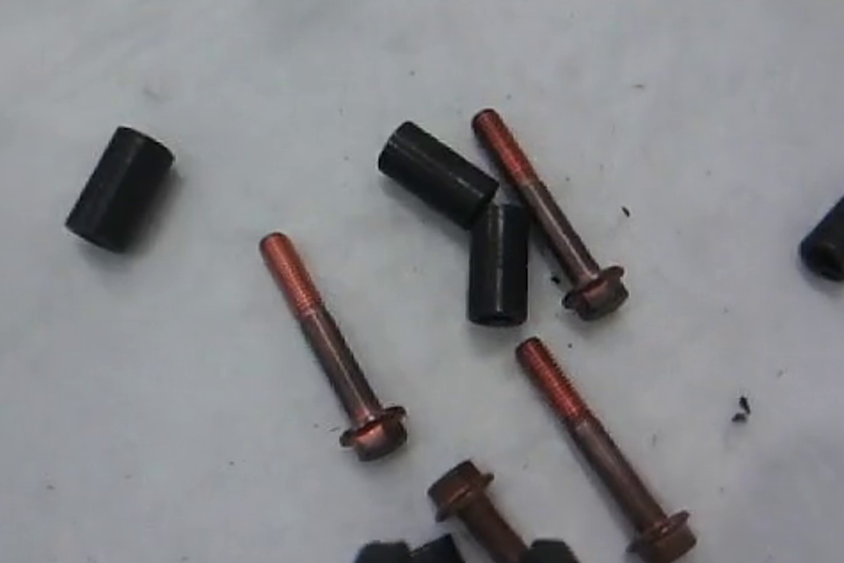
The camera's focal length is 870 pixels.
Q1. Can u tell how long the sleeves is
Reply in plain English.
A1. The longest measurement of the sleeves is around 1.4 in.

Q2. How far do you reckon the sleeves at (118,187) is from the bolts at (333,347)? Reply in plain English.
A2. Taking depth into account, the sleeves and the bolts are 3.0 in apart.

